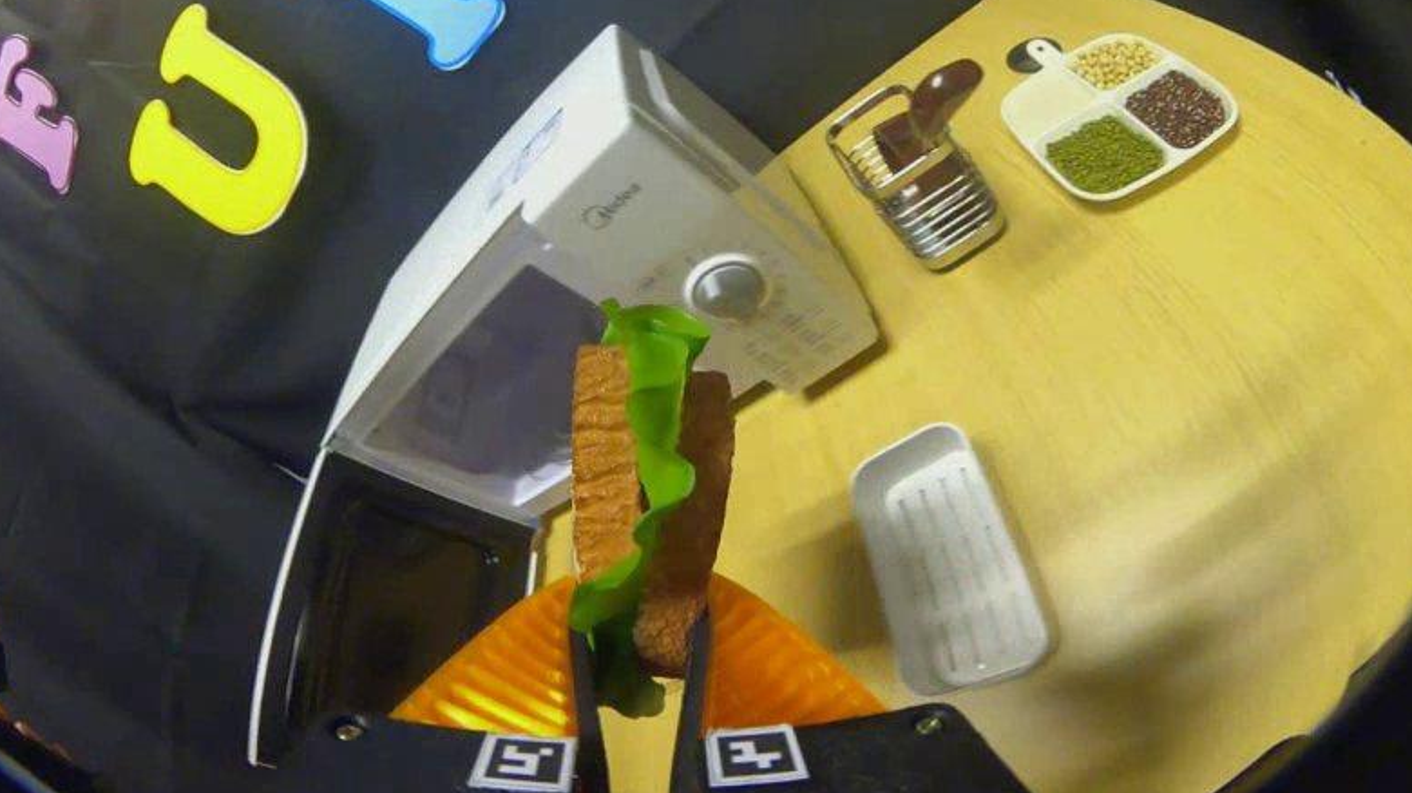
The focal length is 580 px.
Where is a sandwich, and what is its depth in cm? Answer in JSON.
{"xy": [652, 426], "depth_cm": 11.9}
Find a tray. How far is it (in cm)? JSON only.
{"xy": [942, 553], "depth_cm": 26.0}
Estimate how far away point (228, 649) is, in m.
0.733
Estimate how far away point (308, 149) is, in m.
0.602
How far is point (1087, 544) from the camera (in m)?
0.199
